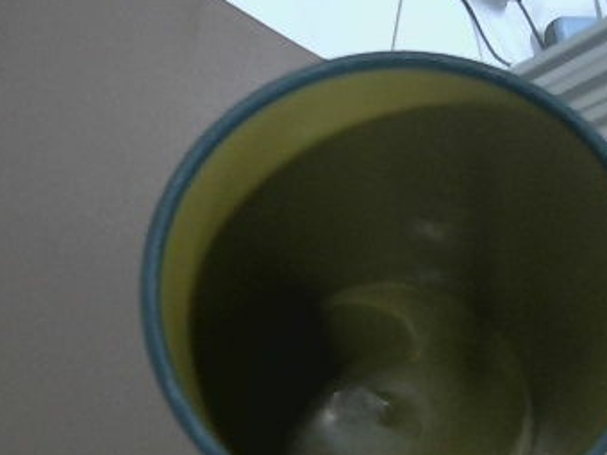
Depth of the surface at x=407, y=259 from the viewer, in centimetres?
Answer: 17.7
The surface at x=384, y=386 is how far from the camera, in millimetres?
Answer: 194
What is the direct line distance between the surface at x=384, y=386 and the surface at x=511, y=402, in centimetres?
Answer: 3.2
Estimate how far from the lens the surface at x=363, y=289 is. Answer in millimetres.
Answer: 187
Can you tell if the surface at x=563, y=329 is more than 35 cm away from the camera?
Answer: Nope
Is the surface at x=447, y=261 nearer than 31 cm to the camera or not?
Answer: Yep
